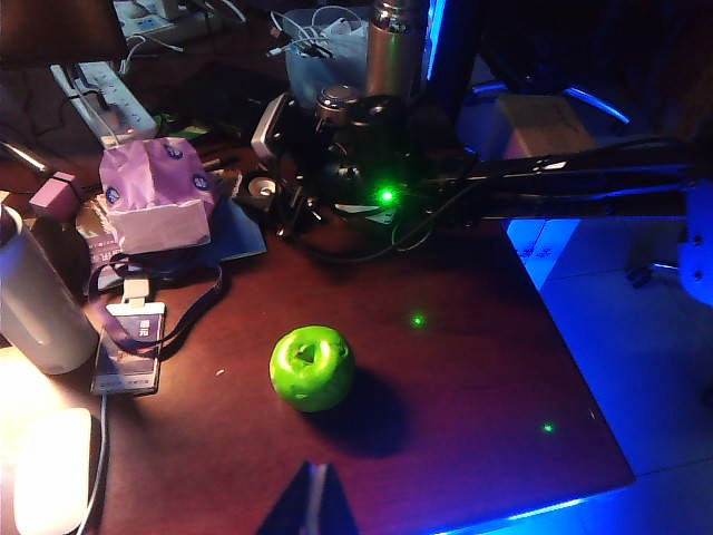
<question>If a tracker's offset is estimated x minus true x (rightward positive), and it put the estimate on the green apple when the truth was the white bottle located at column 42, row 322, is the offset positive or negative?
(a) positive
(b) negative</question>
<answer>a</answer>
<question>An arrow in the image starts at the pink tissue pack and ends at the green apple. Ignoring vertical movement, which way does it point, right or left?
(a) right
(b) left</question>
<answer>a</answer>
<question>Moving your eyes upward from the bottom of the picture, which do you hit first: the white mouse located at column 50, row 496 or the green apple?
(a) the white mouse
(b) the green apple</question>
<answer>a</answer>
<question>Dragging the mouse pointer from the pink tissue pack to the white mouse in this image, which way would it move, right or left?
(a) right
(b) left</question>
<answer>b</answer>
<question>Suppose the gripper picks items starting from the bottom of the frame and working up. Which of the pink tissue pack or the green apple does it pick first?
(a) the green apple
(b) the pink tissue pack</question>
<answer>a</answer>
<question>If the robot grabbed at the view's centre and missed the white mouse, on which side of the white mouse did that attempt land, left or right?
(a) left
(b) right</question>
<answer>b</answer>
